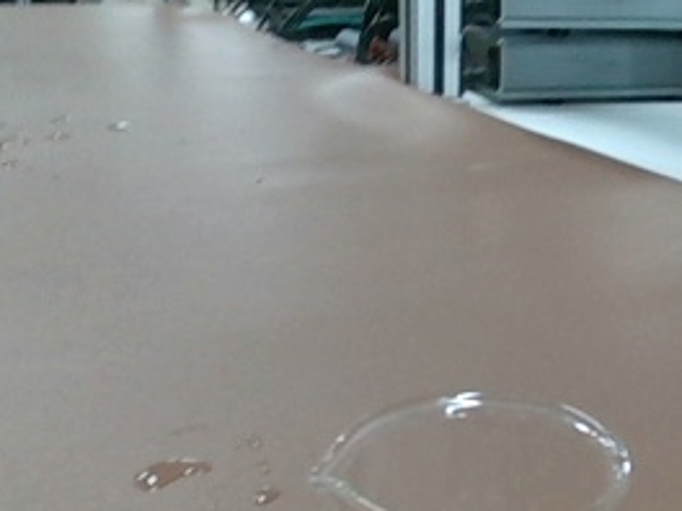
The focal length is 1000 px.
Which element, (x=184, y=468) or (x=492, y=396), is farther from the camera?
(x=492, y=396)

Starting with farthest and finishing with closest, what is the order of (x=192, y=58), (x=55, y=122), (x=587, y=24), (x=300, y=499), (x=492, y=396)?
1. (x=192, y=58)
2. (x=587, y=24)
3. (x=55, y=122)
4. (x=492, y=396)
5. (x=300, y=499)

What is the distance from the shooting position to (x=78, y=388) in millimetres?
342

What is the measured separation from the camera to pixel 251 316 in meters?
0.401

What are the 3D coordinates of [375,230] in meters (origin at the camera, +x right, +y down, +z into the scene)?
(0.018, -0.012, 0.513)

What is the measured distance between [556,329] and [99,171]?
359 millimetres

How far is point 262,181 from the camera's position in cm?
61.3

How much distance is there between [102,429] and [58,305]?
117 mm

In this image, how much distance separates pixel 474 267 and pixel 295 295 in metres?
0.086

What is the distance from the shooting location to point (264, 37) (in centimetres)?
138.8

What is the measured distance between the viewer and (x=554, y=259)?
0.462 meters

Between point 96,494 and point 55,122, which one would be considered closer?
point 96,494

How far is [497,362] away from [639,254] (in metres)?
0.149

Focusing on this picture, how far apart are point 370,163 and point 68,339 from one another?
0.307m

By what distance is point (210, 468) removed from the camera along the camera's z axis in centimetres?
28.8

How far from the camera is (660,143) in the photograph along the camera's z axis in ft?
2.516

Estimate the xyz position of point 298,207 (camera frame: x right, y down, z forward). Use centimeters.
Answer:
(-2.2, -2.5, 56.0)

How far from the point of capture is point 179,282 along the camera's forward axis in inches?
17.51

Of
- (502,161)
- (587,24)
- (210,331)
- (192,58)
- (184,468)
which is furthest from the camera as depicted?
(192,58)

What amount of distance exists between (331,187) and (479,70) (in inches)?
16.58

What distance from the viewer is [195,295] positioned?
426 millimetres

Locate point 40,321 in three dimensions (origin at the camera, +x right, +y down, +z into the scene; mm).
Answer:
(-115, 27, 404)

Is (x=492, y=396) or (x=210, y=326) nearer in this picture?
(x=492, y=396)
